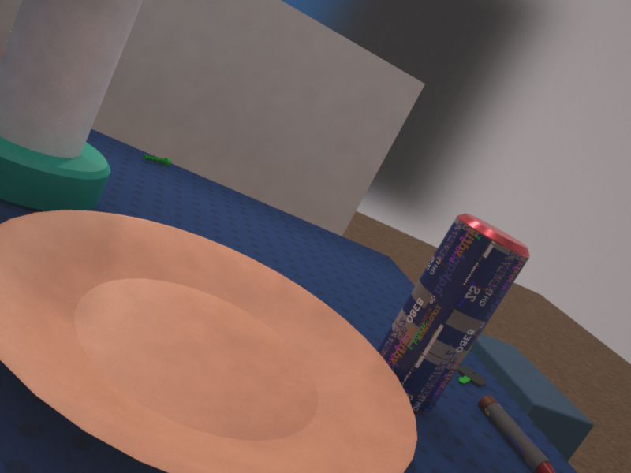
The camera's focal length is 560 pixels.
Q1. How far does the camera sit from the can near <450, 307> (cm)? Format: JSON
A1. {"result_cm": 35.6}

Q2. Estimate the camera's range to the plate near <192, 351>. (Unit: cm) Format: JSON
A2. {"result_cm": 30.8}

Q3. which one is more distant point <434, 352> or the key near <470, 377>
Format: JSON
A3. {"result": "key near <470, 377>"}

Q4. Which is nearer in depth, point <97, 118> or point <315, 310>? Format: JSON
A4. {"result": "point <315, 310>"}

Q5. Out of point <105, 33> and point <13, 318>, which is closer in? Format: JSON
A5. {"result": "point <13, 318>"}

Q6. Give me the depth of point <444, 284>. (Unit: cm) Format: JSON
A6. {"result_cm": 35.8}

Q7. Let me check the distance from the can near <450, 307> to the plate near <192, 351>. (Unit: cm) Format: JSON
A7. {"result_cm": 16.2}

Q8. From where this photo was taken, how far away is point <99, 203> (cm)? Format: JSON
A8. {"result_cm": 45.1}

